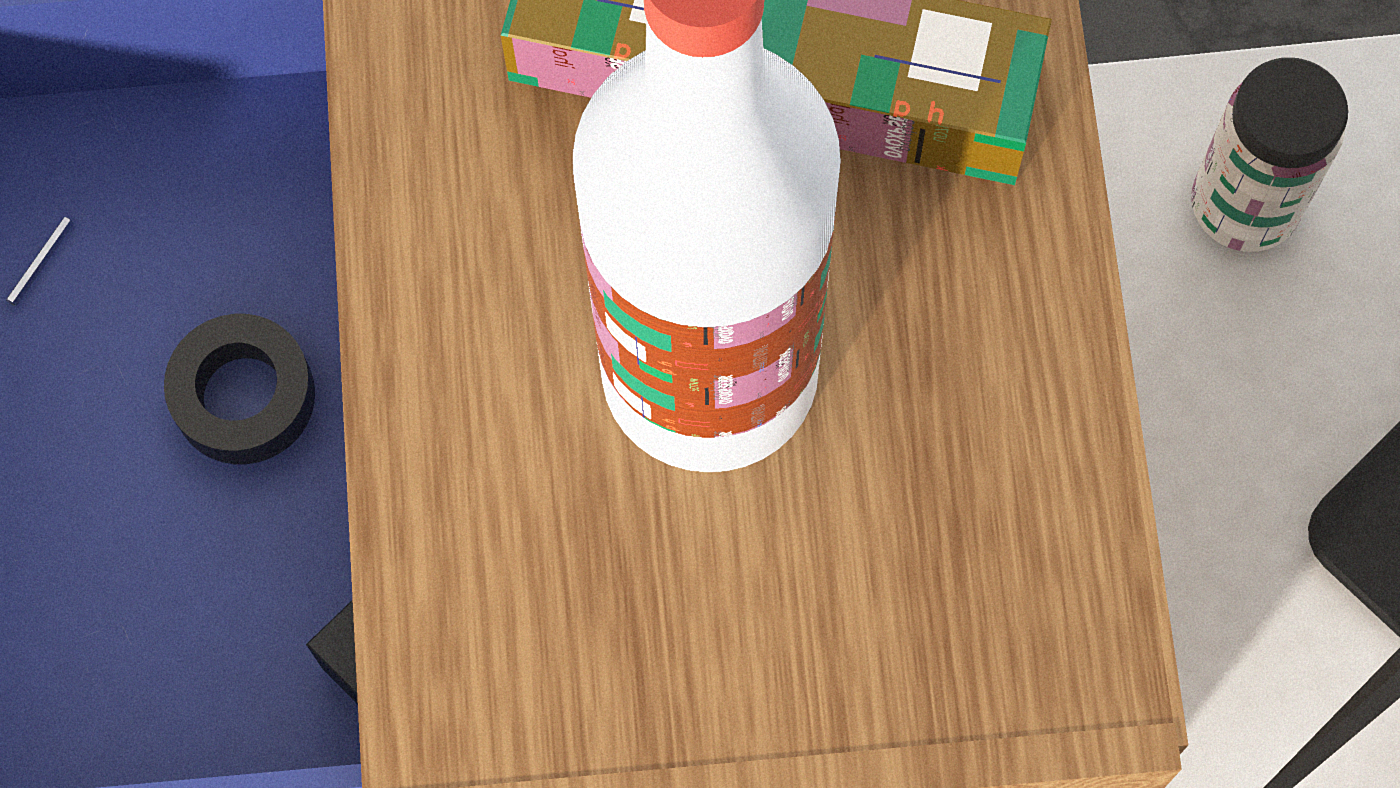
Question: Could you estimate how much farther the point at (1315,109) is from the camera than the box at pixel (854,55)? Use a full sentence.
Answer: The point at (1315,109) sits deeper in the scene than the box at pixel (854,55), by 16.9 inches.

Question: Am I right that the jar at pixel (1269,154) is closer to the camera than the point at (939,194), or not? Yes or no?
Answer: No.

Question: please estimate depth for the point at (1337,563)
Use a full sentence.
Answer: Looking through the camera, the point at (1337,563) is about 55.4 inches away.

Question: What's the depth to the point at (749,518)? Use a full sentence.
Answer: Looking through the camera, the point at (749,518) is about 36.1 inches away.

Question: What distance is the point at (844,289) from the camera at? Use a full sentence.
Answer: From the viewpoint of this photo, the point at (844,289) is 37.1 inches away.

Question: please estimate depth for the point at (219,366)
Use a full sentence.
Answer: The point at (219,366) has a depth from the camera of 41.6 inches.

Question: What depth would a depth sensor at the camera report for the point at (1392,551)? Use a full sentence.
Answer: Seen from the camera, the point at (1392,551) lies at a depth of 55.4 inches.

